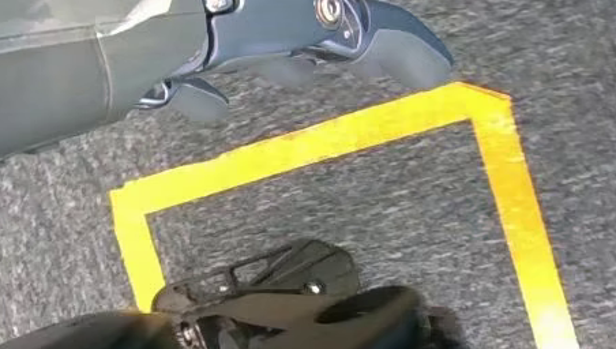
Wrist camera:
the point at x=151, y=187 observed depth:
53 centimetres.
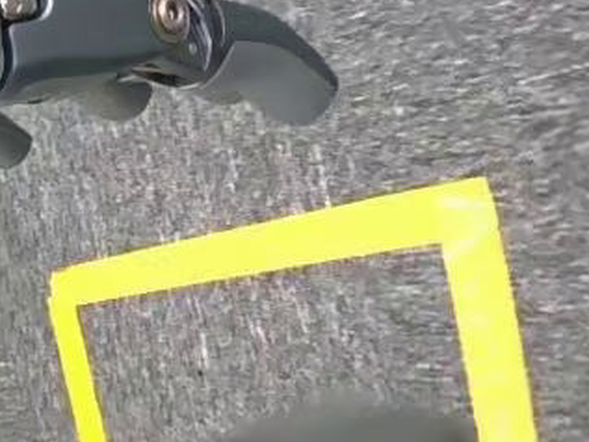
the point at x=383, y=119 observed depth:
49 centimetres.
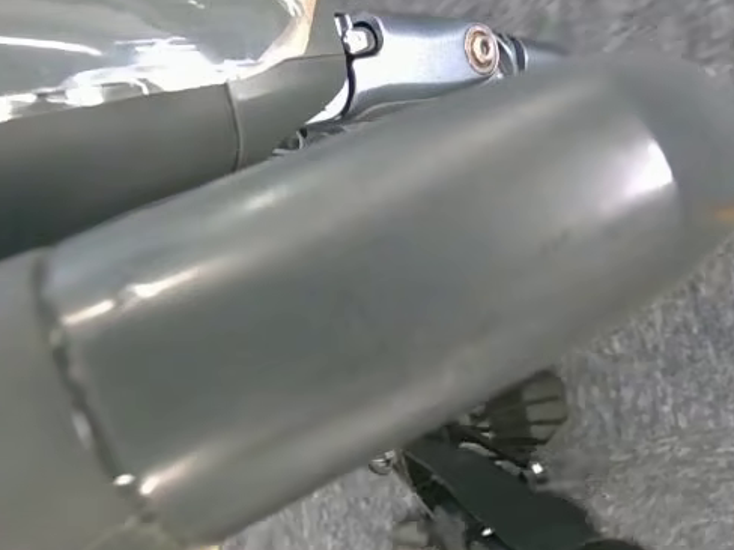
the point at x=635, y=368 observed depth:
50 centimetres.
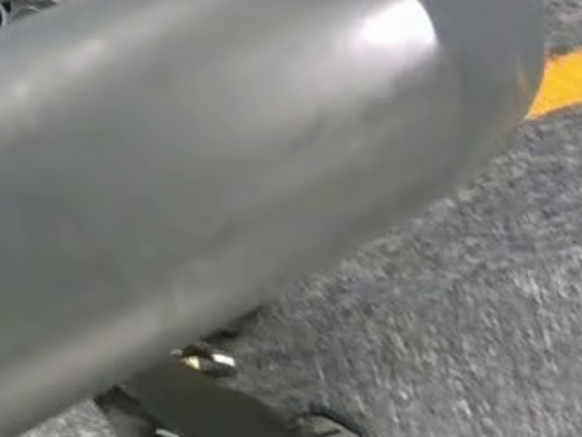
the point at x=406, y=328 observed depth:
55 centimetres.
